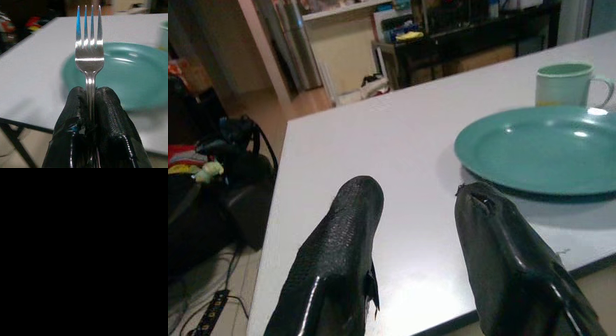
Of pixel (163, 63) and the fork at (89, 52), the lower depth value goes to the fork at (89, 52).
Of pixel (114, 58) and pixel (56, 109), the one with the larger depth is pixel (114, 58).
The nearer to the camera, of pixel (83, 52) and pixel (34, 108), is pixel (83, 52).
